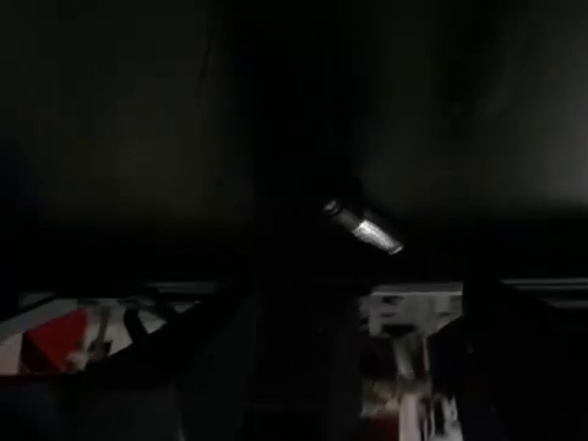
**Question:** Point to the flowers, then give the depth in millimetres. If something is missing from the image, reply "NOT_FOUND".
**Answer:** NOT_FOUND

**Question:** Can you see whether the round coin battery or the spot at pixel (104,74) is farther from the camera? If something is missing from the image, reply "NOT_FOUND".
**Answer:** NOT_FOUND

